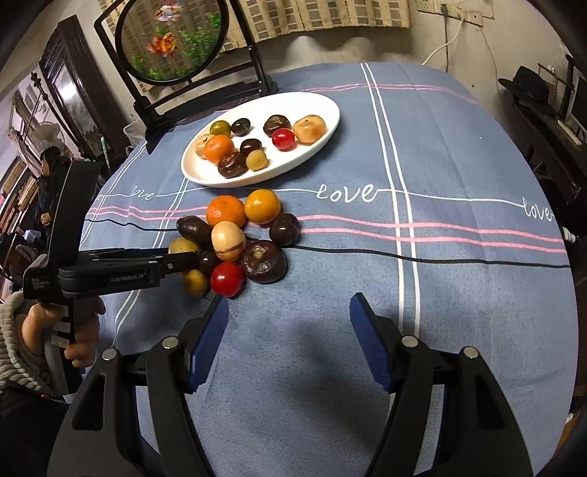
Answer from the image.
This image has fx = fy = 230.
How far does the camera sit from the spot at pixel (328, 158) (m)? Format: JSON
=> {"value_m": 0.27}
Give me the direct distance from the spot at pixel (328, 158) to the spot at pixel (157, 85). (Unit: m) Format: JSON
=> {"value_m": 0.48}
Is the spot at pixel (247, 88) nearer than 0.2 m to the camera or not? Format: JSON
=> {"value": false}
What distance is the spot at pixel (286, 412) from the camera at (m)? Format: JSON
=> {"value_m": 0.13}
Work out how far the spot at pixel (280, 286) is from the camera's viewpoint. (Unit: m) Format: JSON
=> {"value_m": 0.20}
Between the spot at pixel (432, 290) and the spot at pixel (352, 69), which is nearer the lens? Format: JSON
=> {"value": "spot at pixel (432, 290)"}
Report the depth value at the spot at pixel (157, 85). (Unit: m) Format: JSON
=> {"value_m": 0.39}
Estimate, in the real 3D scene, the distance from the spot at pixel (280, 286) to the spot at pixel (432, 290). (Unit: m) Format: JSON
=> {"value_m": 0.13}
